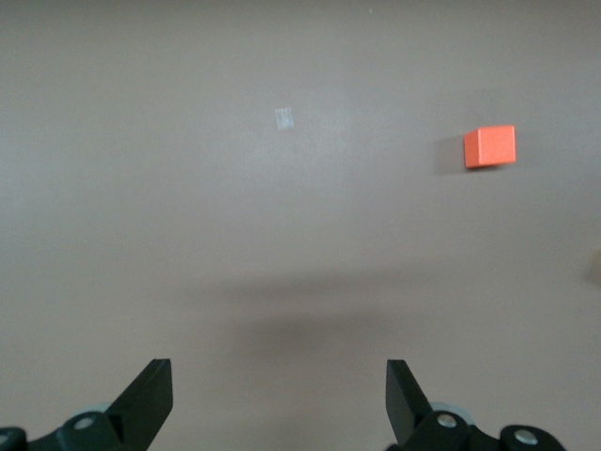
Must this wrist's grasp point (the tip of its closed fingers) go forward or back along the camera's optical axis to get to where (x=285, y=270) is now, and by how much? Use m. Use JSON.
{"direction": "forward", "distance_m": 0.394}

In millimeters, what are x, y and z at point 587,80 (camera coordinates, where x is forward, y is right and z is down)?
(524, 412, -216)

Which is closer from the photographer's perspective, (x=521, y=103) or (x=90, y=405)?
(x=521, y=103)

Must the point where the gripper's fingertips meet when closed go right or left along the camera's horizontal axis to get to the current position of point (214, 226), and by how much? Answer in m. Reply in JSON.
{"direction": "left", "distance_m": 0.125}

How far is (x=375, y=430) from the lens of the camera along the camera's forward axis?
57.8 centimetres

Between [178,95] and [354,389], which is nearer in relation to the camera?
[178,95]

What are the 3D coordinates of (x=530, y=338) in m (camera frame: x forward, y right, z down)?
(0.560, 0.352, 0.169)

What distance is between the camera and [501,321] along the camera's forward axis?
1.833 ft

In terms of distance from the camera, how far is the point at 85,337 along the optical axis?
574mm

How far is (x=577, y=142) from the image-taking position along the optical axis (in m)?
0.532

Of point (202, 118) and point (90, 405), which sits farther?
point (90, 405)

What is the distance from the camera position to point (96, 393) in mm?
582

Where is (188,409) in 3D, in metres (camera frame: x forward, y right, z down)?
(0.581, -0.185, 0.289)

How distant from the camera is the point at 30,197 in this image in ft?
1.822

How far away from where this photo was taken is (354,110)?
0.534 metres

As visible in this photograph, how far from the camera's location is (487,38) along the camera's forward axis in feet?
1.711

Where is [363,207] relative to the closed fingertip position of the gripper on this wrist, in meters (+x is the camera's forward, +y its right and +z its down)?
(0.383, 0.101, -0.096)

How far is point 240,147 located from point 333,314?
291 millimetres

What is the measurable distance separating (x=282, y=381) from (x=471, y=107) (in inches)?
19.96

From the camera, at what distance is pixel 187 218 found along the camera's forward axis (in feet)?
1.816

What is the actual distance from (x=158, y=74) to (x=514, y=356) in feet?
2.271

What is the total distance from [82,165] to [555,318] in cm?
76.2

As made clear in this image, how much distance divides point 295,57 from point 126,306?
459 mm

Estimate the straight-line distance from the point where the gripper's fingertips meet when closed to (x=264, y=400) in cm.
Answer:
46.7

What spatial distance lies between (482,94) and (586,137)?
0.548 ft
